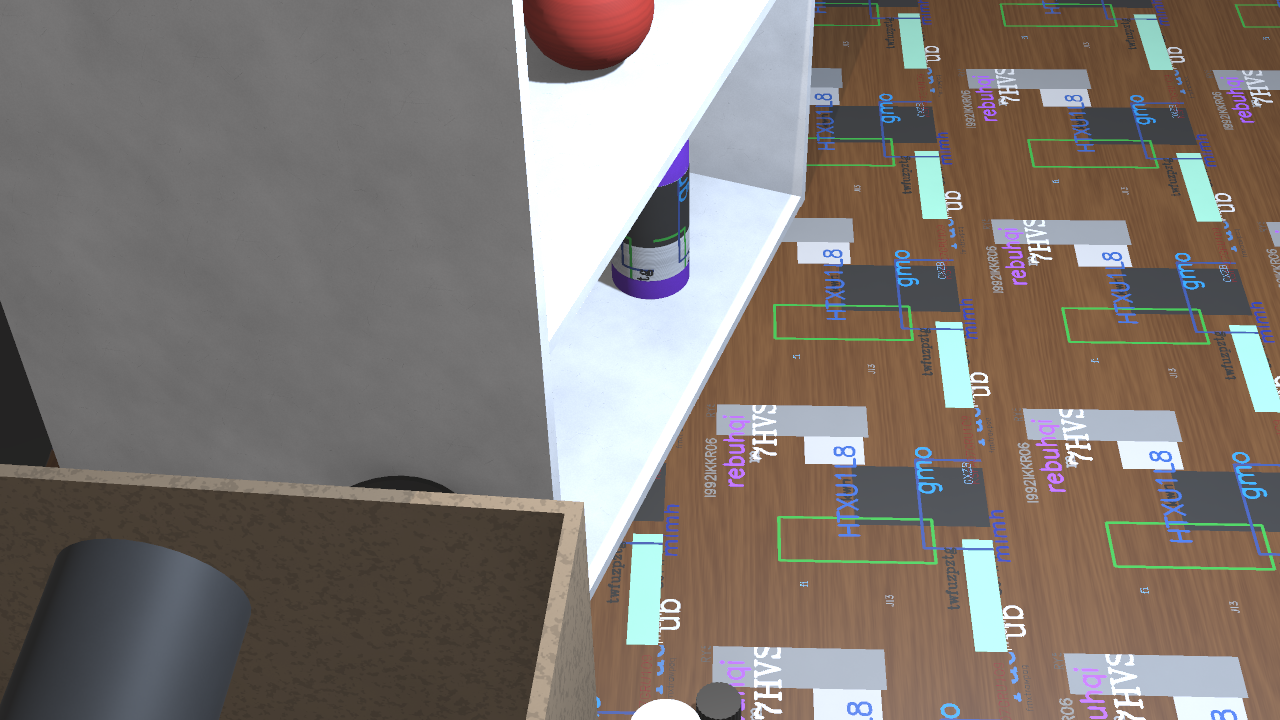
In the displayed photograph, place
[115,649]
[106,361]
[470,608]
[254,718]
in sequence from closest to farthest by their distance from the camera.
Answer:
[115,649] → [470,608] → [254,718] → [106,361]

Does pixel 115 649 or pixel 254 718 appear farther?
pixel 254 718

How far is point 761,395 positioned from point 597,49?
250 millimetres

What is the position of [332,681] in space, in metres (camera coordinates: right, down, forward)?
(-0.136, 0.142, 0.774)

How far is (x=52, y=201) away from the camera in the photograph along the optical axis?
0.83 metres

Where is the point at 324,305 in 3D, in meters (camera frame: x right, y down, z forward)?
(-0.145, -0.025, 0.805)

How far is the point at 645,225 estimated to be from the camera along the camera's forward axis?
1.06 m

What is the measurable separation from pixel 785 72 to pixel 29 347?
1.608ft

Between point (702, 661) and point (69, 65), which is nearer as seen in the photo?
point (69, 65)

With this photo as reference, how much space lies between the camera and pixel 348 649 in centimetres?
75.7

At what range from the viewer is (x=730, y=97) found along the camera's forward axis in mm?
1145

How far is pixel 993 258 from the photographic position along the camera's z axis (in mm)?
1137

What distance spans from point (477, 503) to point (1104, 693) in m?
0.37

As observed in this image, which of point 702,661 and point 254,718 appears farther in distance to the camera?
point 702,661

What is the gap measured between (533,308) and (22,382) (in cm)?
189.8

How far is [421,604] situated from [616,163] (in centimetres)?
25.8

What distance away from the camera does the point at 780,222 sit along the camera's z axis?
1.16 meters

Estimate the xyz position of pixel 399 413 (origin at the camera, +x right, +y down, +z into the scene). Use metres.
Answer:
(-0.115, 0.025, 0.836)

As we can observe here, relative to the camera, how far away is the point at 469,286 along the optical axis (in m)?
0.76

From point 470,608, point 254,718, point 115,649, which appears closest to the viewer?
point 115,649

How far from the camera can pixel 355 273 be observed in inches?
30.80

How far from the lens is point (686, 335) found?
1.08 metres

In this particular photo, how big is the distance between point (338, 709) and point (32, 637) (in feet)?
0.59
